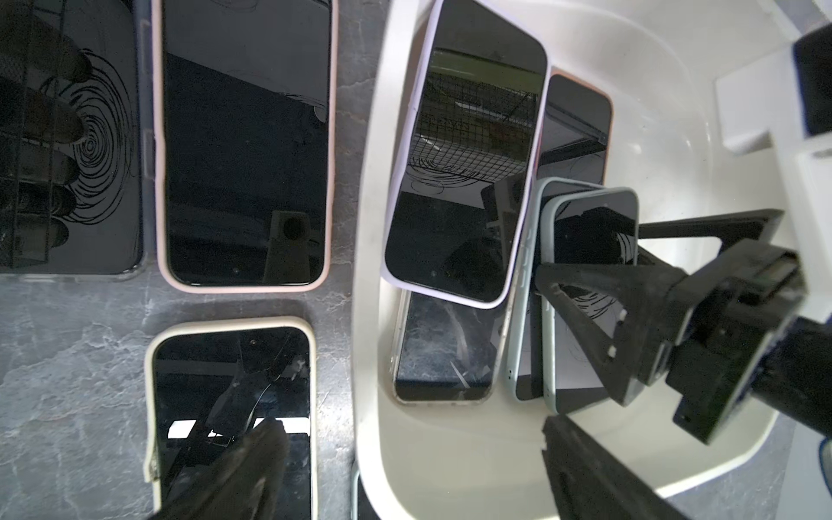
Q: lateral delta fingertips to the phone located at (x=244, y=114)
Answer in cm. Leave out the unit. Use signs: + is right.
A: -8.1
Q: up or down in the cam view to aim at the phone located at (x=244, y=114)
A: up
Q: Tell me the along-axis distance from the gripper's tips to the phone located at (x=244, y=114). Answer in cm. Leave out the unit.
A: 9.2
